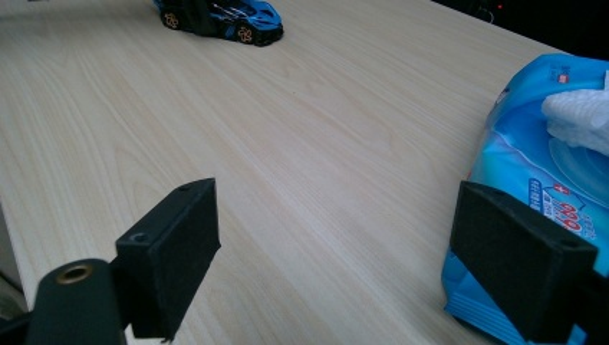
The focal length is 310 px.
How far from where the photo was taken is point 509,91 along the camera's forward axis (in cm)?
23.3

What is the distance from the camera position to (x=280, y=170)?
22.2cm

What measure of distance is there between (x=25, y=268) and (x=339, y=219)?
0.560 ft

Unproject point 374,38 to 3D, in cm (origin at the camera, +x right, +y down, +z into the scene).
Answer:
(8.9, -17.2, 39.8)

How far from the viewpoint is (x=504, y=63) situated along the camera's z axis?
377 mm

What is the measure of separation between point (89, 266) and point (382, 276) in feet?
0.479

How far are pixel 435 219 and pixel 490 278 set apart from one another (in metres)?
0.128

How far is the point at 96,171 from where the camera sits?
207 millimetres

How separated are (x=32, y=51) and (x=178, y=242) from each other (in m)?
0.364

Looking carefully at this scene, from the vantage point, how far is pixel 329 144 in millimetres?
246

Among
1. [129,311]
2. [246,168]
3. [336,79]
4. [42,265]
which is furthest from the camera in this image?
[336,79]

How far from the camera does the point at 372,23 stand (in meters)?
0.431

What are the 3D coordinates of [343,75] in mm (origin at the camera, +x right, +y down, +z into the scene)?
(41, -100, 323)

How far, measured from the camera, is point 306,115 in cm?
27.0

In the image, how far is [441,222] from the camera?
0.202m

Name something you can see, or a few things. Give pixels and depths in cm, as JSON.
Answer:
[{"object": "pack", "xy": [532, 150], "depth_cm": 17.2}, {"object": "toy car", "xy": [230, 17], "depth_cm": 34.3}]

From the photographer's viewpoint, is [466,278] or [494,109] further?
[494,109]

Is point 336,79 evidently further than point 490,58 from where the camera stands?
No
